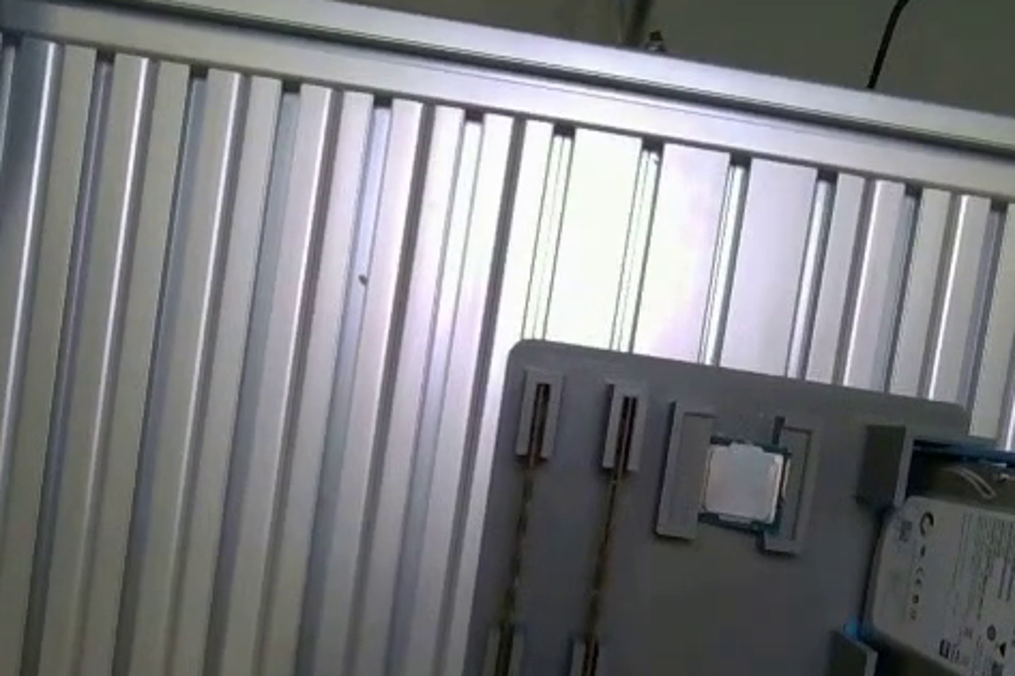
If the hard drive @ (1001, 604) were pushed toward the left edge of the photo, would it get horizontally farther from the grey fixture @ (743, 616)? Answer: no
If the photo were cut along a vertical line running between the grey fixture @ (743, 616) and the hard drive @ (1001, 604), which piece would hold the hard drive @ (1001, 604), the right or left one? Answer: right
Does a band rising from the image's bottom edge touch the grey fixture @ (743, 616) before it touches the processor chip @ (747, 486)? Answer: yes
